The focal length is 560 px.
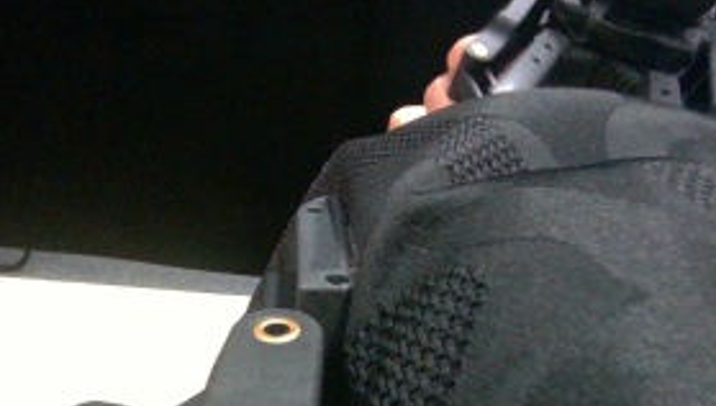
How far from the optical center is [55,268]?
1.536 metres

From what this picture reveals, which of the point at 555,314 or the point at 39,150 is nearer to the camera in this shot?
the point at 555,314

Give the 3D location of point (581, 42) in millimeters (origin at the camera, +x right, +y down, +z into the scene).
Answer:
(81, -59, 216)

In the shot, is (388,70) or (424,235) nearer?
(424,235)

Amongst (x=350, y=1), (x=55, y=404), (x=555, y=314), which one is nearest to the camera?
(x=555, y=314)

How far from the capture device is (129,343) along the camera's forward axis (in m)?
0.470

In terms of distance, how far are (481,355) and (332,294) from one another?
0.091 feet

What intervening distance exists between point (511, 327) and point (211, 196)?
1380 millimetres

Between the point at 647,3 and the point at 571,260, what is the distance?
0.189 metres

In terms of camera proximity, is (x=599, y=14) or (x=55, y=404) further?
(x=55, y=404)

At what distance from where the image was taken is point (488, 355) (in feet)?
0.210

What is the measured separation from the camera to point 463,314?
6.8cm

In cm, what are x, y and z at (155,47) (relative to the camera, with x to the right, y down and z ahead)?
(-46.1, -35.3, 123.6)

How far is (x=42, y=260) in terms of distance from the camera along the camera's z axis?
61.64 inches

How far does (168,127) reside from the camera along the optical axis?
131.5 cm

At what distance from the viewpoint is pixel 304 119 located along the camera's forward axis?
129.4cm

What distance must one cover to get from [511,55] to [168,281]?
140.1cm

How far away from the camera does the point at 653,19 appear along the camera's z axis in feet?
0.711

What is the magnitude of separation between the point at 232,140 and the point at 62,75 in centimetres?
42.8

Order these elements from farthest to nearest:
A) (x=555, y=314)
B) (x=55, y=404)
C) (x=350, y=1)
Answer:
(x=350, y=1) → (x=55, y=404) → (x=555, y=314)

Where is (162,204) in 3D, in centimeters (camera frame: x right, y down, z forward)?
(-50.7, 0.3, 140.2)

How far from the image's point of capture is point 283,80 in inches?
49.57

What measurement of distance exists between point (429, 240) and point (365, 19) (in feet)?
3.915
